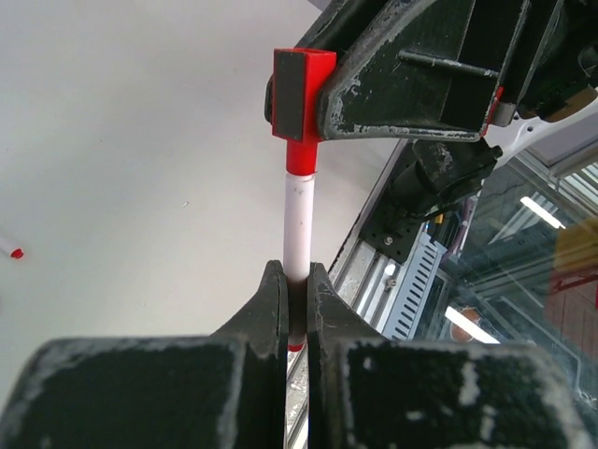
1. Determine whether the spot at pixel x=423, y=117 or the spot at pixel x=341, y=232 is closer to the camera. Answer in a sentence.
Of the spot at pixel x=423, y=117 and the spot at pixel x=341, y=232, the camera is closer to the spot at pixel x=423, y=117.
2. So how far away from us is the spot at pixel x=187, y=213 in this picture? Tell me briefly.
The spot at pixel x=187, y=213 is at a depth of 39.6cm.
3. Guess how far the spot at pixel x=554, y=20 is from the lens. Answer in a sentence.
The camera is separated from the spot at pixel x=554, y=20 by 13.6cm.
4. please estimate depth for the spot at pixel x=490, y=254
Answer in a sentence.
From the lens, the spot at pixel x=490, y=254 is about 54.6cm away.
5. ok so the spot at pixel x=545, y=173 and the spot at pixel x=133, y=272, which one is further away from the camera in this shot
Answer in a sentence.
Of the spot at pixel x=545, y=173 and the spot at pixel x=133, y=272, the more remote from the camera is the spot at pixel x=545, y=173.
